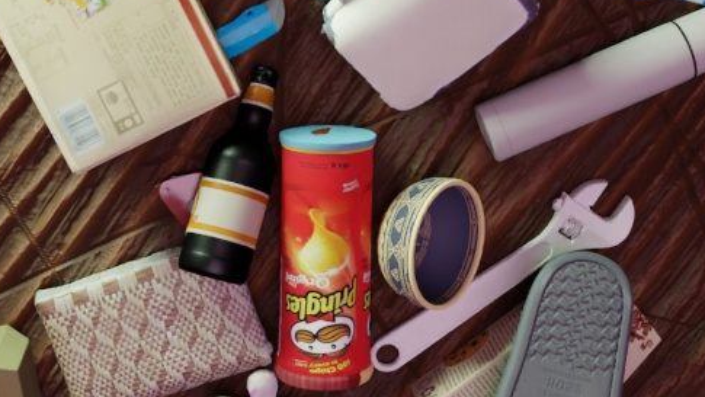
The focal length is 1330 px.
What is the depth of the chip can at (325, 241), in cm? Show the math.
Edges: (326, 124), (323, 391)
Physical size across the line of sight ~ 22.8 cm
Size in the image = sqrt((326 - 323)**2 + (391 - 124)**2) = 267 px
Distance = focal length * physical size / size in the image = 1330 * 22.8 / 267 = 113.6 cm
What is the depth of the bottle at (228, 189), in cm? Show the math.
Edges: (267, 66), (207, 277)
Physical size across the line of sight ~ 18.3 cm
Size in the image = sqrt((267 - 207)**2 + (277 - 66)**2) = 219 px
Distance = focal length * physical size / size in the image = 1330 * 18.3 / 219 = 111.1 cm
